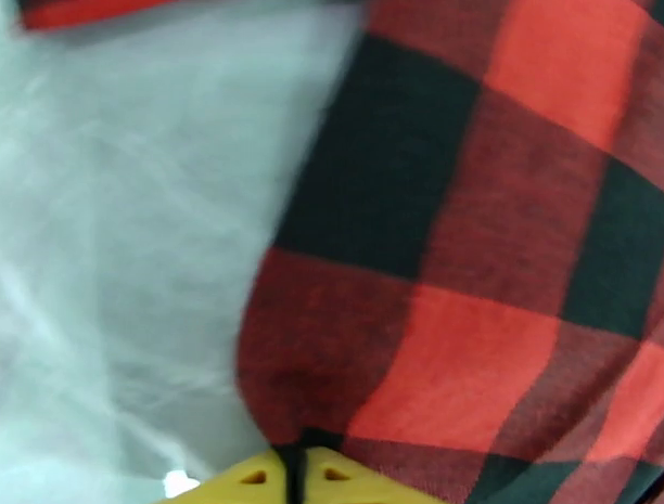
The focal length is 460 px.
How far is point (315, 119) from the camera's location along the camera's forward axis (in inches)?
3.06

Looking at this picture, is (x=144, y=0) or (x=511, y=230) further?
(x=511, y=230)

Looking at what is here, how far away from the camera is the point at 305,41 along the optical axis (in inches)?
2.91

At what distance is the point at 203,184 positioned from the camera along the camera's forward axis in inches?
3.01

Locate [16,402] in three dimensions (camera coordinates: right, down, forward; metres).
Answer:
(-0.069, 0.034, 0.078)

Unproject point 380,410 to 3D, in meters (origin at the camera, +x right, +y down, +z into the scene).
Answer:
(0.010, 0.033, 0.091)

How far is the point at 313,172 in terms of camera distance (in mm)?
78

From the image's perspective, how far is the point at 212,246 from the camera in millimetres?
79

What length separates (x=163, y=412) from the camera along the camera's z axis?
85mm

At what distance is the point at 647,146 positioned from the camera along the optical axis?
0.088m

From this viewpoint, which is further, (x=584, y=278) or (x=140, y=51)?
(x=584, y=278)

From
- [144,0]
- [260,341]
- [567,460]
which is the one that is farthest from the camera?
[567,460]

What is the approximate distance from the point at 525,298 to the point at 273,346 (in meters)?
0.053

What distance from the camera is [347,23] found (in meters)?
0.075

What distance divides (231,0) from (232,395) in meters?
0.075

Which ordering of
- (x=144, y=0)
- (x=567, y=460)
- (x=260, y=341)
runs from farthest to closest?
1. (x=567, y=460)
2. (x=260, y=341)
3. (x=144, y=0)

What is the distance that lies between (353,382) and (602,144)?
76 millimetres

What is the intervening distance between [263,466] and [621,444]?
0.370ft

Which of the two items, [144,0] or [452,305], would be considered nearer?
[144,0]

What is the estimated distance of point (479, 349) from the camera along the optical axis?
9.2 cm

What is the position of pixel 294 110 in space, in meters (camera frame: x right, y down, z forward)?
(-0.006, -0.025, 0.076)

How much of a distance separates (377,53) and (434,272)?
0.136ft

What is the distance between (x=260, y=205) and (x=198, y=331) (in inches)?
1.04
